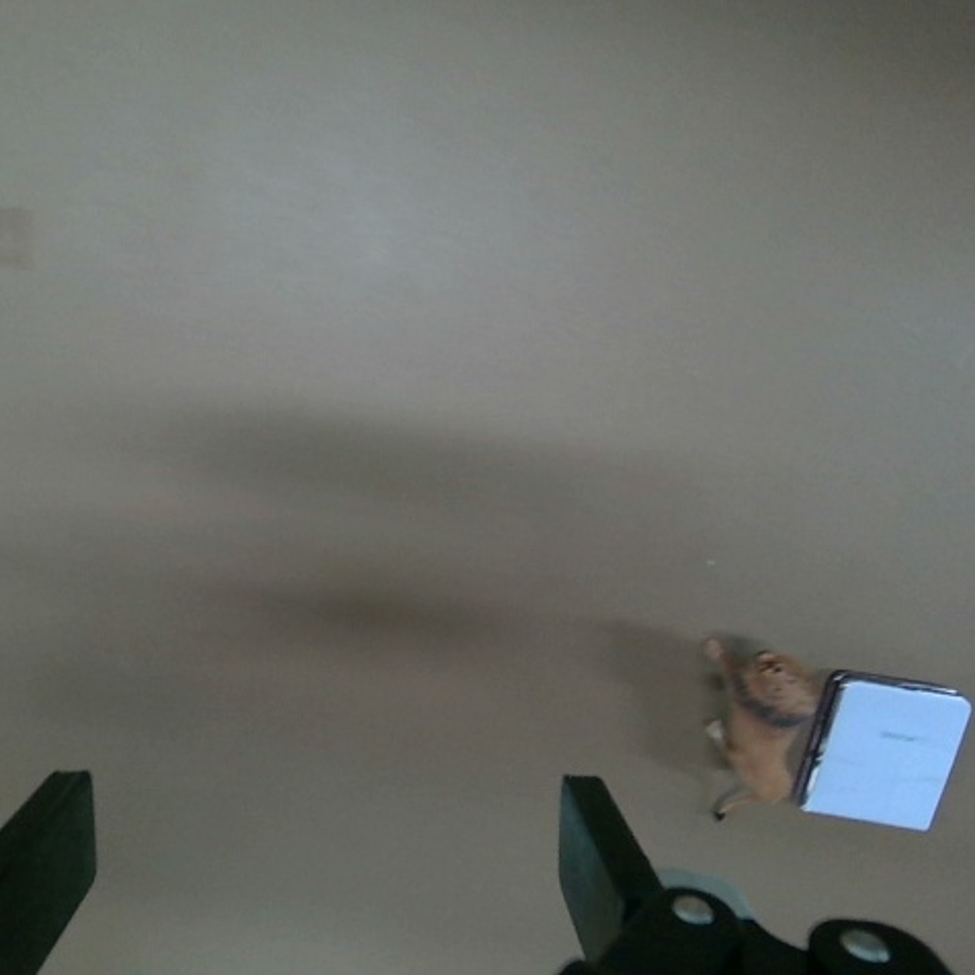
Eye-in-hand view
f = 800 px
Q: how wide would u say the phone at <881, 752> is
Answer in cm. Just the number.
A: 8.3
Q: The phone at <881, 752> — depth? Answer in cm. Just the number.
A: 44.3
